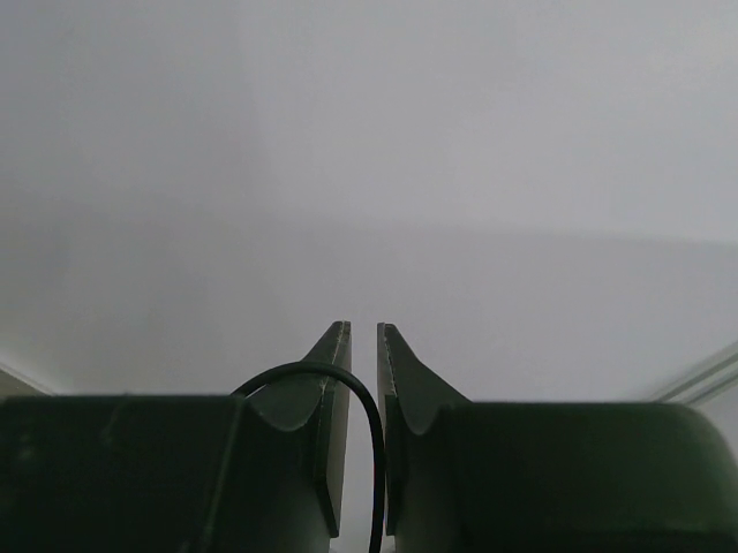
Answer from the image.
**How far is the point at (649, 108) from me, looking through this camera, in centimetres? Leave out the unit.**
45.4

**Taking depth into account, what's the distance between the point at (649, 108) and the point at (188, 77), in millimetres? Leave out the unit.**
459

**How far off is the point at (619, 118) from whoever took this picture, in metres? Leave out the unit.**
0.458

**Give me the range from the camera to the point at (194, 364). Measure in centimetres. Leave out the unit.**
58.4

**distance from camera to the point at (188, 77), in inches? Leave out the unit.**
16.9

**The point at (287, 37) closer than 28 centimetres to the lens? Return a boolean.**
false

